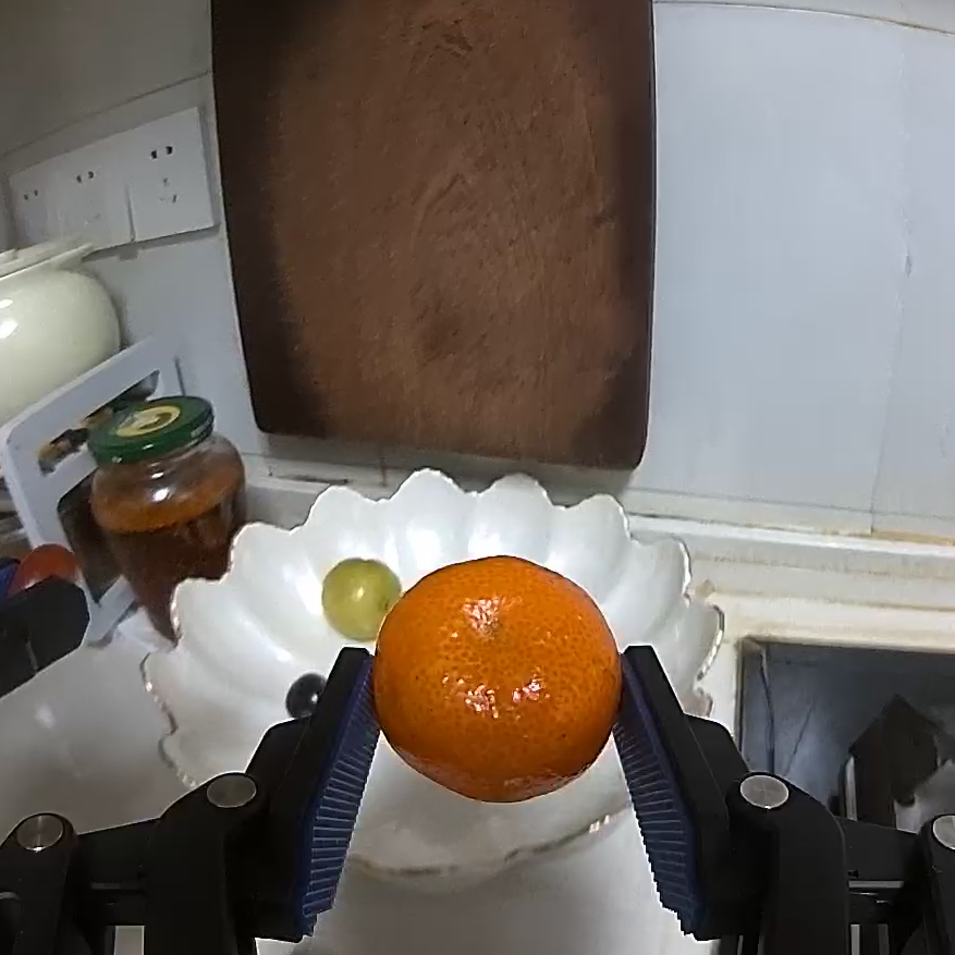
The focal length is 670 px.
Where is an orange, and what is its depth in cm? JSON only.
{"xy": [494, 674], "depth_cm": 10.1}
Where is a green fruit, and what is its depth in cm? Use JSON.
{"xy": [362, 590], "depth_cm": 37.3}
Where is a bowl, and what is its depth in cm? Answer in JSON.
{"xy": [253, 629], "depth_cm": 36.8}
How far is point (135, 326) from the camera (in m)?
0.484
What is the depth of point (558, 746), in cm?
9.9
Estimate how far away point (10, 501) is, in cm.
33.6
